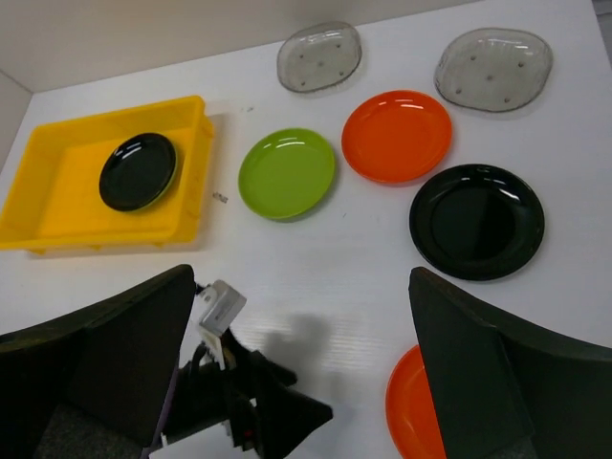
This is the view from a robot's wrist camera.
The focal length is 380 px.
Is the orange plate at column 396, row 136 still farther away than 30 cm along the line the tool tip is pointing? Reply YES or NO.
YES
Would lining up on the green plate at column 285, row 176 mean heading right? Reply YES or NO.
NO
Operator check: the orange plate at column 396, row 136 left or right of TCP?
Right.
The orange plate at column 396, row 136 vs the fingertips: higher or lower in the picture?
The orange plate at column 396, row 136 is higher in the picture.
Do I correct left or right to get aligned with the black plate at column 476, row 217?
The answer is right.
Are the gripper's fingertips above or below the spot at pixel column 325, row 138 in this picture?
In the picture, the gripper's fingertips are below the spot at pixel column 325, row 138.
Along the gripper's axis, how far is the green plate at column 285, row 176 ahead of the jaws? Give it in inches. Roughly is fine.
Around 13 in to go.
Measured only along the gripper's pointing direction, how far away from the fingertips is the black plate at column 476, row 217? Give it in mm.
Close to 224 mm.
